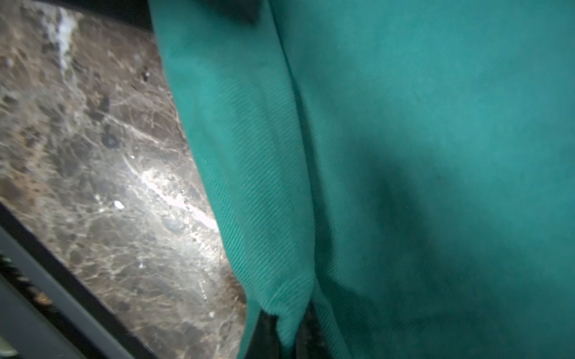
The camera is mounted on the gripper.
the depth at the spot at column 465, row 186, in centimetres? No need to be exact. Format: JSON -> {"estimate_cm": 10}
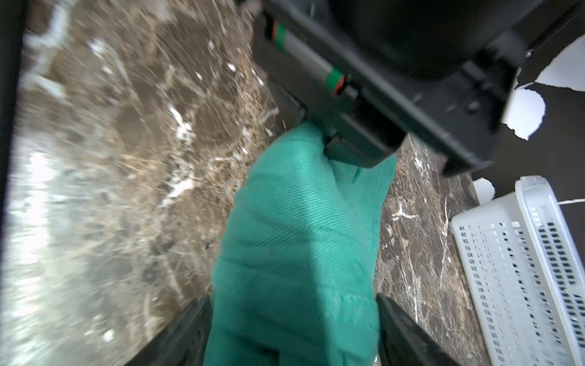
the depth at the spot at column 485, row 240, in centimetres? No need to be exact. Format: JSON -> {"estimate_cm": 30}
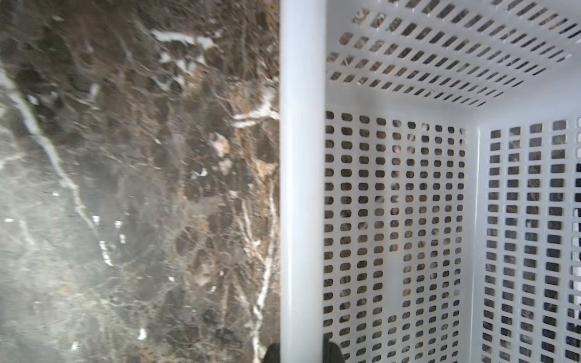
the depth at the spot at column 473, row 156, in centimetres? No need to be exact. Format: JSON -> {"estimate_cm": 23}
